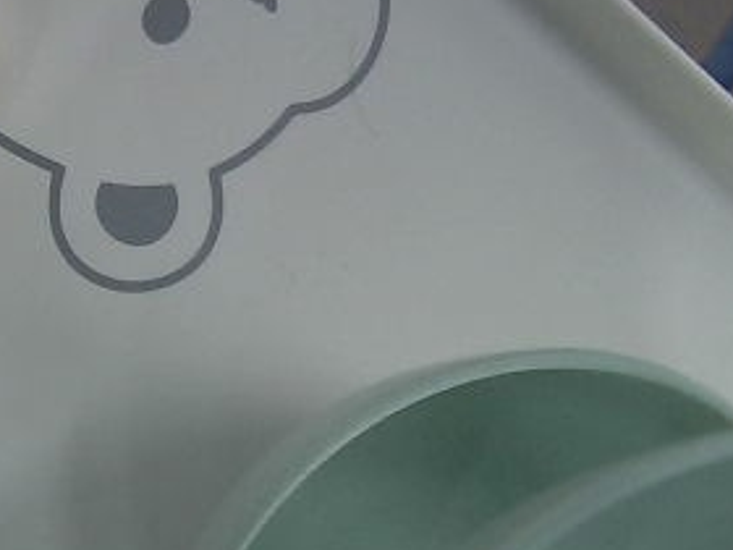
Input: closest to cam between the surface at column 653, row 527 and the surface at column 22, row 315?
Output: The surface at column 653, row 527.
Input: I'd like the distance from the camera to the surface at column 561, row 19.
Output: Approx. 0.269m.
Input: Let me know the depth of the surface at column 153, row 286.
Output: Approx. 0.238m.
Input: In terms of distance from the camera, does the surface at column 53, row 446 exceed the surface at column 647, row 108? Answer yes or no.
Output: No.
Input: Give me the range from the camera to the surface at column 695, row 58.
Output: Approx. 0.286m.
Input: What's the distance between the surface at column 153, row 286 and the surface at column 695, row 58?
Output: Approx. 0.133m.
